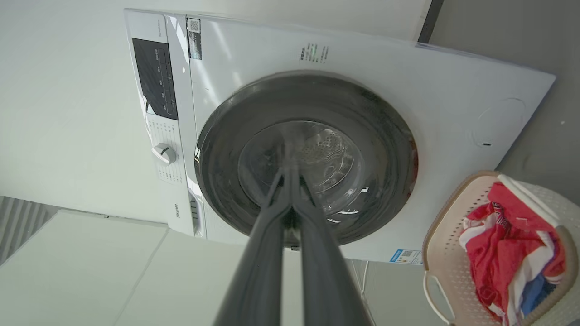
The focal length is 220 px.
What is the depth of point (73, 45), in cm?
87.4
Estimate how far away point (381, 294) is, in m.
0.969
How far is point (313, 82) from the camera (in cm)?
37.5
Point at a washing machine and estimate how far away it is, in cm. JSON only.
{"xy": [395, 114], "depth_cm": 40.6}
